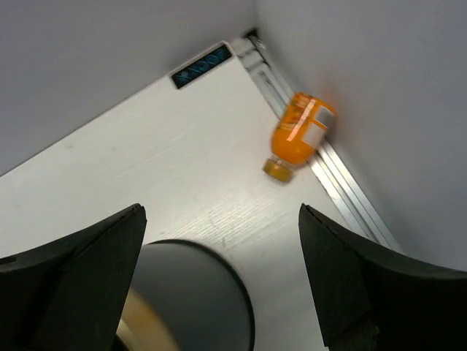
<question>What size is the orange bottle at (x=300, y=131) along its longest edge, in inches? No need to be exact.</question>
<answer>It's about 5 inches long.</answer>
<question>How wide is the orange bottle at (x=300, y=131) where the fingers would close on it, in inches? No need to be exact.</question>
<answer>2 inches or so.</answer>
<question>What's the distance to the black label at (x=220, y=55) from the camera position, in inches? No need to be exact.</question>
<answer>Maybe 19 inches.</answer>
